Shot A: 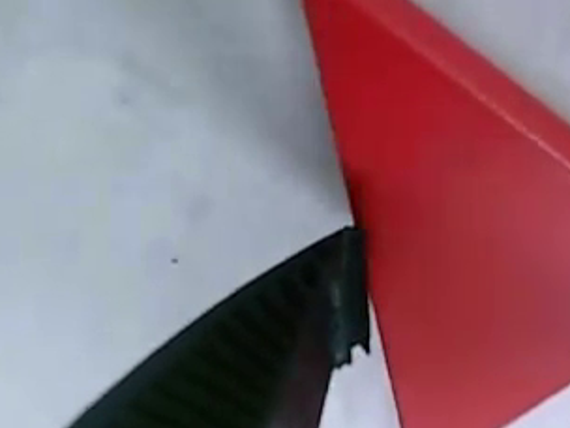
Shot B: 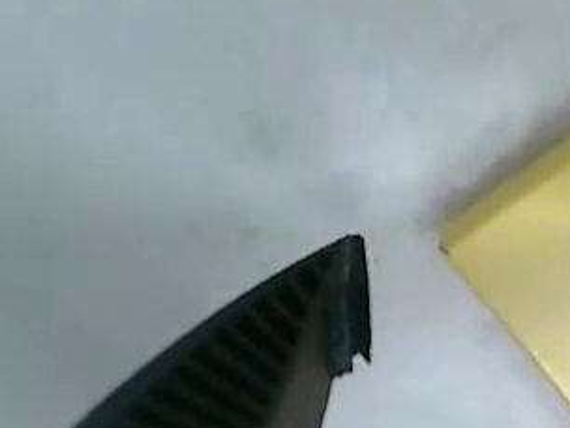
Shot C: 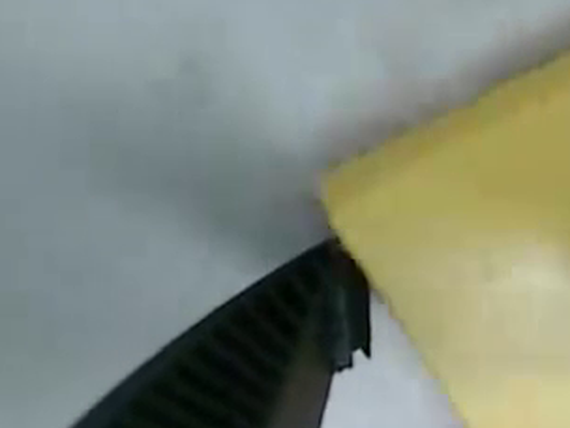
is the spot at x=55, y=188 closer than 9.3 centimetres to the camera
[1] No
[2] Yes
[1]
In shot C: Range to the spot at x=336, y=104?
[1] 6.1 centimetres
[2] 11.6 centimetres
[2]
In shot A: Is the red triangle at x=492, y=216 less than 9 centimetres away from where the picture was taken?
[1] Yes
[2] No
[2]
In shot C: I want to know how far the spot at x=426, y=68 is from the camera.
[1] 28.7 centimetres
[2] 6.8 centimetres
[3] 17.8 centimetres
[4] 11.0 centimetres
[4]
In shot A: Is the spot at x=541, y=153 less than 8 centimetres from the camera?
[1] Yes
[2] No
[2]
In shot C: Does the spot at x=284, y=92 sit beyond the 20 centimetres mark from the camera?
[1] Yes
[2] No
[2]
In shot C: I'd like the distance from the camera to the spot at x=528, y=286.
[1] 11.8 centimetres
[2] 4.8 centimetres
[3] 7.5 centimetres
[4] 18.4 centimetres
[1]
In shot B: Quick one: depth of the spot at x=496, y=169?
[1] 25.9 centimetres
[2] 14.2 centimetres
[2]
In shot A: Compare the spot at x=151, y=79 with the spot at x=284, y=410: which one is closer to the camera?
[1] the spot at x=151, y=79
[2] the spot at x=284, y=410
[2]
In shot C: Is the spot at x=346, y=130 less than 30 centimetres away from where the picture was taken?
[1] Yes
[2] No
[1]
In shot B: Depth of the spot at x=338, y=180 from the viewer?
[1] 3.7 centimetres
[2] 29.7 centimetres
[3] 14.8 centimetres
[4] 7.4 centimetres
[3]
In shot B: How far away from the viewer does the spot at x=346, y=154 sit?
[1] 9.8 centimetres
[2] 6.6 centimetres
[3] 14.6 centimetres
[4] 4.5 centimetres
[3]
